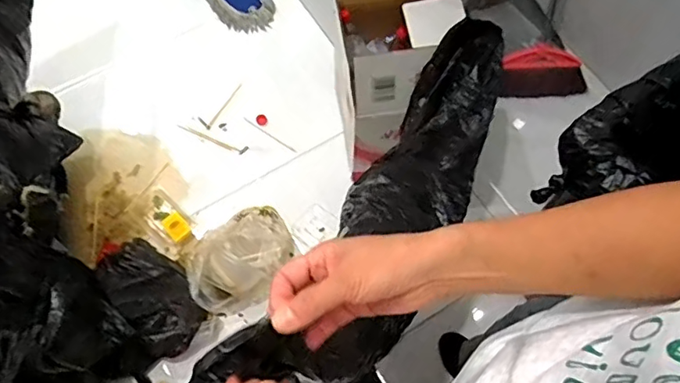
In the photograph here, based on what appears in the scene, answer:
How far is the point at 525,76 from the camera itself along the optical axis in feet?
5.757

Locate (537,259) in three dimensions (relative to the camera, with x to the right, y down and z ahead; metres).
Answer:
(0.143, 0.049, 0.395)

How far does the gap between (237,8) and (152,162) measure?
626 mm

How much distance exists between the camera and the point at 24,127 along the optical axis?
4.611ft

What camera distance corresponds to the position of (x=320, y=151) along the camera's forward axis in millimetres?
1722

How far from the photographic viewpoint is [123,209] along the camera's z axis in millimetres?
1608

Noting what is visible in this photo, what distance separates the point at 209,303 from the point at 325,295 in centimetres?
115.4

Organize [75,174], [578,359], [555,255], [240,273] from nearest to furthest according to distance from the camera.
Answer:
[578,359]
[555,255]
[240,273]
[75,174]

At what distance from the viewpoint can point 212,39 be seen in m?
1.873

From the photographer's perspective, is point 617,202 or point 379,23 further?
point 379,23

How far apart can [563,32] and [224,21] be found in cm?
118.4

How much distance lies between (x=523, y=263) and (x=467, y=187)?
699 mm

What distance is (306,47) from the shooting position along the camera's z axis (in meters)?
1.808

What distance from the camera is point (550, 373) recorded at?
0.372 meters

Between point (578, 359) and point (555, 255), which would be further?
point (555, 255)

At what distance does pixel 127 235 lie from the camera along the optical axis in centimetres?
157.4

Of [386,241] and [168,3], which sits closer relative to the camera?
[386,241]

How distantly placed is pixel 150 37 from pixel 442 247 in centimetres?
178.0

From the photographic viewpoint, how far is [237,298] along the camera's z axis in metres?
1.457

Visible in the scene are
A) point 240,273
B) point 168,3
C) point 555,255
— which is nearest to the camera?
point 555,255

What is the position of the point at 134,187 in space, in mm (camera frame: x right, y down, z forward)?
(-613, -11, 1632)

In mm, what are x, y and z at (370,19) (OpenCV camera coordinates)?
(84, -479, 1517)

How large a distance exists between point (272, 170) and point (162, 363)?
0.647 m
